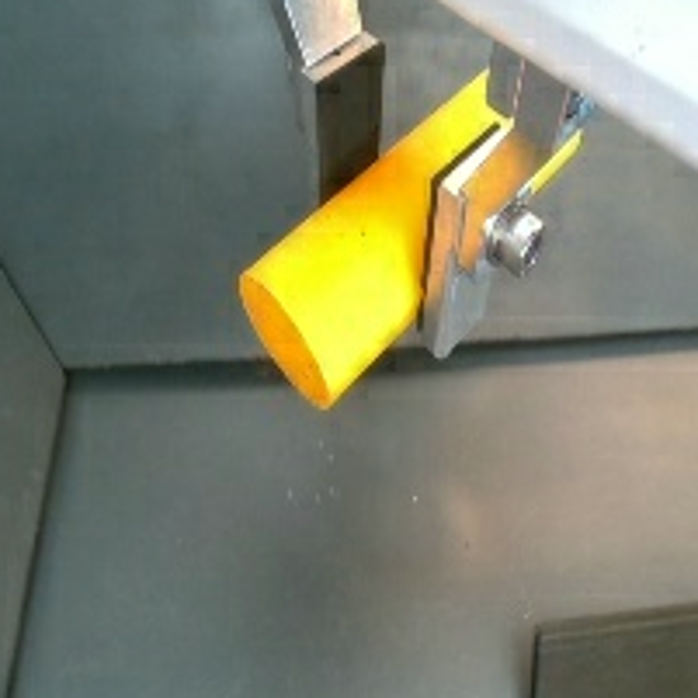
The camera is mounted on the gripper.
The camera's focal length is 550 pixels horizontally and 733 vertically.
is point (682, 43) nearer to camera compared to point (5, 460)
=> yes
What's the depth to point (474, 605)? [centimetres] Roughly is fine.
=> 24 cm
depth of point (57, 296)
[centimetres] Roughly is fine.
=> 27 cm
I'm wondering how far point (682, 43) is from point (383, 317). [centimetres] Roughly is fine.
=> 8 cm
What's the straight distance from point (474, 605) over to point (112, 206)? [centimetres] Roughly is fine.
=> 22 cm
